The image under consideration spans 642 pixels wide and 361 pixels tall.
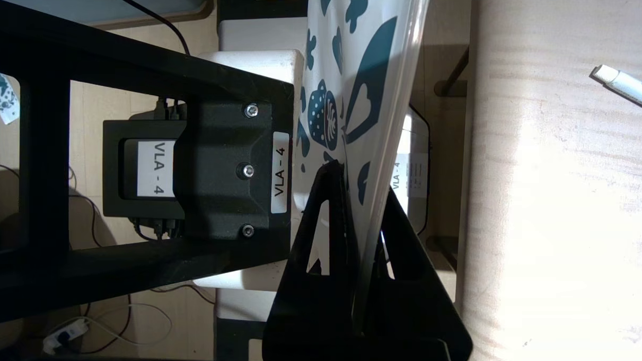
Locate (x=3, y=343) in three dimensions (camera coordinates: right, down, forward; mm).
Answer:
(-1041, 534, 1110)

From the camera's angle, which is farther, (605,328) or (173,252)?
(605,328)

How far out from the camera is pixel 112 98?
4.005ft

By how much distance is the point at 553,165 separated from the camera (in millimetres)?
281

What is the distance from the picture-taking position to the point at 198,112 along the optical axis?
0.180m

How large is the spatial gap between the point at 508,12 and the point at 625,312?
0.259 m

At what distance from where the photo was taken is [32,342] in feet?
3.819

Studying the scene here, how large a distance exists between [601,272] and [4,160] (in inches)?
67.39

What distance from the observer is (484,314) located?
0.295m

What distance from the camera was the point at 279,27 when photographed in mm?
440

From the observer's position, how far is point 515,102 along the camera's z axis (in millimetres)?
289

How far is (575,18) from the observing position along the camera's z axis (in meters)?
0.277

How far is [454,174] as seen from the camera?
3.207 ft

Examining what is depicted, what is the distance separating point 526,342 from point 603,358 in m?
0.053

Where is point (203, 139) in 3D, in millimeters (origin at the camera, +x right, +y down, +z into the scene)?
(-61, -21, 177)

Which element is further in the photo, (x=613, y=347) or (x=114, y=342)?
(x=114, y=342)

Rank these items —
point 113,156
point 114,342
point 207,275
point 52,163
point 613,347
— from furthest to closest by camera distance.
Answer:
point 114,342, point 113,156, point 613,347, point 207,275, point 52,163

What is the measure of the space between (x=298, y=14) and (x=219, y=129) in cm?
31.6

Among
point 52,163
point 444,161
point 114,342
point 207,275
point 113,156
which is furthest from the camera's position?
point 114,342

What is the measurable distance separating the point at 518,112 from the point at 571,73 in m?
0.048

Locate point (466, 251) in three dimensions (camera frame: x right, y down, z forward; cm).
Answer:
(13.5, 6.6, 31.7)

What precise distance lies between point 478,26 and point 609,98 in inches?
4.76
